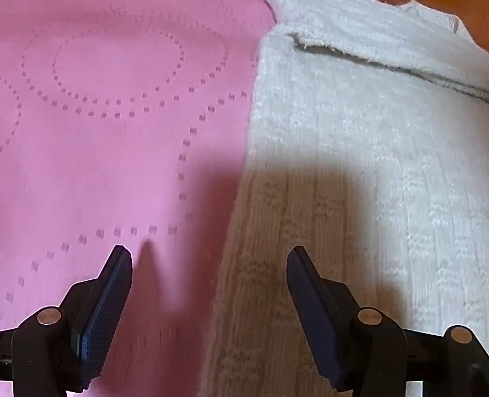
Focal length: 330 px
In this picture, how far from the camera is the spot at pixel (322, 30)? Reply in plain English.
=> Around 232 millimetres.
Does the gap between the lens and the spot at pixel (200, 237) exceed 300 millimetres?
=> No
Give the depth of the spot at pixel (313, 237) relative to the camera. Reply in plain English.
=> Maybe 145 millimetres.
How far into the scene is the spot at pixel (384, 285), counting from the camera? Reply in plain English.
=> Approximately 136 millimetres.
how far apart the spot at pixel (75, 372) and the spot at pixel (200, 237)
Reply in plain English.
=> Just about 90 millimetres.
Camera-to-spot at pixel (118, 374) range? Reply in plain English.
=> I'd estimate 109 millimetres.
